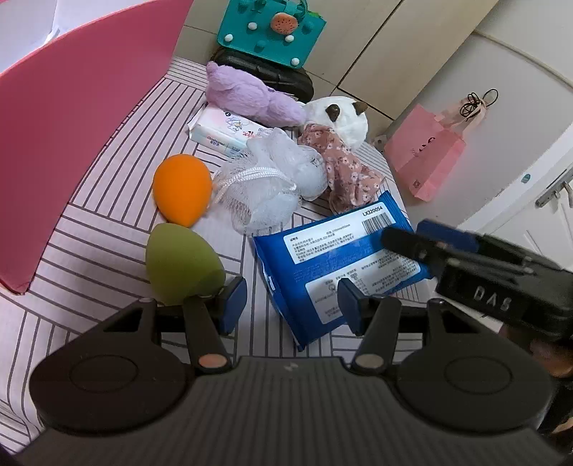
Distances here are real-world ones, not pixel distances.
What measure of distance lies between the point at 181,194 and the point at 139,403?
12.2cm

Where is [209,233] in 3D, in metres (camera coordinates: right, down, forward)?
(-0.055, 0.008, 0.177)

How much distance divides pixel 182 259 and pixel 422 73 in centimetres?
121.5

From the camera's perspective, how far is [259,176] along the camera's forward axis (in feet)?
0.537

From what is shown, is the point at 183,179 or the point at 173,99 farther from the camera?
the point at 173,99

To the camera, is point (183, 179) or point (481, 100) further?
point (481, 100)

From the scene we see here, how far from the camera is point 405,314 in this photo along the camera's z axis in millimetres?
90

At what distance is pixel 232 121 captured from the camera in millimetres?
226

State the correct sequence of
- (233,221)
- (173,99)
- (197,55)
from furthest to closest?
1. (197,55)
2. (173,99)
3. (233,221)

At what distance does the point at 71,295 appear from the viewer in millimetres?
105

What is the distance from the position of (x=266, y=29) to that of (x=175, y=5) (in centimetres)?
62.5

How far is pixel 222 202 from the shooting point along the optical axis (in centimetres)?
19.8

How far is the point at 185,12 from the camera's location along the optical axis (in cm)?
19.3

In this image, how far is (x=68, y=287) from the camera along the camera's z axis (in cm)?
10.6

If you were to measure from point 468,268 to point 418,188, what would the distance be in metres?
0.802

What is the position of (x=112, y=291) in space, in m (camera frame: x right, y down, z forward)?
(-0.098, 0.039, 0.121)

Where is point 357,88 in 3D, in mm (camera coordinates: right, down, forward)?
(289, -560, 1001)

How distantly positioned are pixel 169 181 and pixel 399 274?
162mm

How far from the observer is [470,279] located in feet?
0.345

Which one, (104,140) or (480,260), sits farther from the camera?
(104,140)

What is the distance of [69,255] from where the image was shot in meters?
0.115

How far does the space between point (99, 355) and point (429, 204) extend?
961 mm

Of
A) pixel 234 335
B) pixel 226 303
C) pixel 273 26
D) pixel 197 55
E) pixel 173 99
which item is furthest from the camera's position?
pixel 197 55
